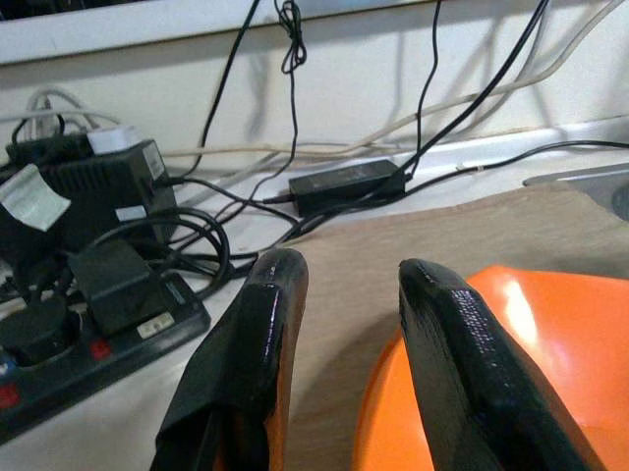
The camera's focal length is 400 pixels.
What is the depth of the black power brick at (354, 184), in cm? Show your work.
Real size ≈ 13.3 cm
Edges: (292, 199), (403, 173)
Apparent size = √((403 − 292)² + (199 − 173)²) = 114 px
Depth = focal length × real size / apparent size = 400 × 13.3 / 114 = 46.7 cm
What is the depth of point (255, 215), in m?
0.467
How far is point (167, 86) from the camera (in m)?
0.456
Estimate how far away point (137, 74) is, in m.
0.450
